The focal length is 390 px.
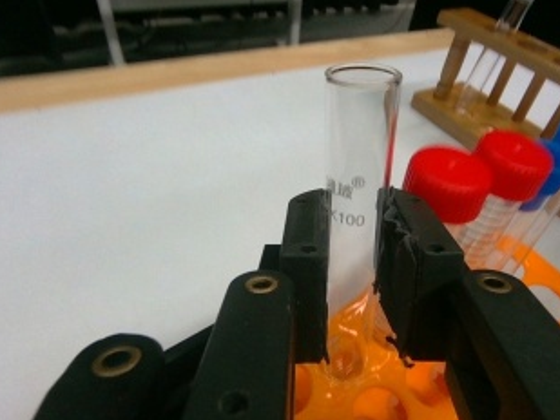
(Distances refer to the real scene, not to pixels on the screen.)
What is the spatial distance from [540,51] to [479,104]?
7.9cm

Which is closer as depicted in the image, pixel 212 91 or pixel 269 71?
pixel 212 91

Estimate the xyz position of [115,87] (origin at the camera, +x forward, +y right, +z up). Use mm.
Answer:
(389, -156, 117)

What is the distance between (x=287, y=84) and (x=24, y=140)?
216mm

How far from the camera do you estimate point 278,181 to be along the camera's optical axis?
10.74 inches

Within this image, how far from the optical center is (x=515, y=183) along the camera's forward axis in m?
0.099

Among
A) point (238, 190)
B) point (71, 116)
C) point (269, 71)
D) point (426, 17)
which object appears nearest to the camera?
point (238, 190)

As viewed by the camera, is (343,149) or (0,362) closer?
(343,149)

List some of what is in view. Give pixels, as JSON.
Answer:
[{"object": "clear glass tube", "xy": [361, 147]}]

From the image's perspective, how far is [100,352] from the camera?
63 mm

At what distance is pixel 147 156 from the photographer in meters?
0.285

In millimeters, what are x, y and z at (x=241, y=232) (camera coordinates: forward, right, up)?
(238, -22, -14)

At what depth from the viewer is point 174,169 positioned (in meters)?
0.277

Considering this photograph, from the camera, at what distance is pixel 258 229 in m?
0.241

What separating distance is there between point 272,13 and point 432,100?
2.071 metres

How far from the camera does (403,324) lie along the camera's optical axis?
0.073m

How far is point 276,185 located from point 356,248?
192mm

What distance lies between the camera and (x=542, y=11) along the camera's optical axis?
3.203 ft
